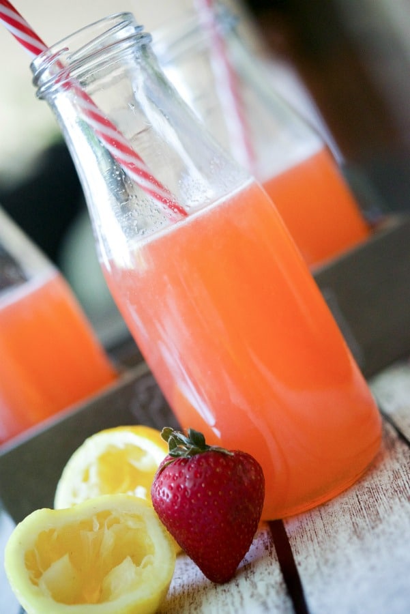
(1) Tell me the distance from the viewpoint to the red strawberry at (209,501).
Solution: 0.278 m
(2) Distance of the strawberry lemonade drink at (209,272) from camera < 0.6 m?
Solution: yes
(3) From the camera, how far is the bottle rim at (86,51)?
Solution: 0.306 m
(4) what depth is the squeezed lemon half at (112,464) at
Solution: 0.335 m
